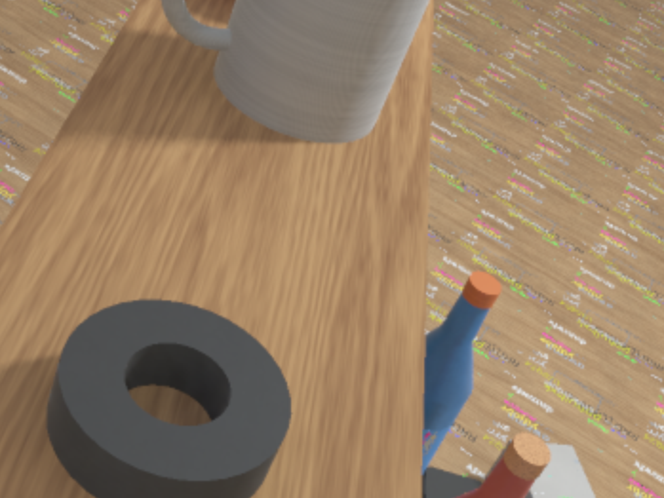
Q1. Which one is deeper in the image, the surface at x=579, y=474 or the mug at x=312, y=10?
A1. The surface at x=579, y=474.

Q2. Depth-wise, the surface at x=543, y=485 or the surface at x=347, y=365: which comes first?
A2. The surface at x=347, y=365.

Q3. Measure the straight-line distance from the surface at x=594, y=134 to the mug at x=312, y=10.
A3. 160.8 cm.

Q4. Is it the case that the surface at x=371, y=94 lies farther from the camera than the surface at x=63, y=14?
A4. No.

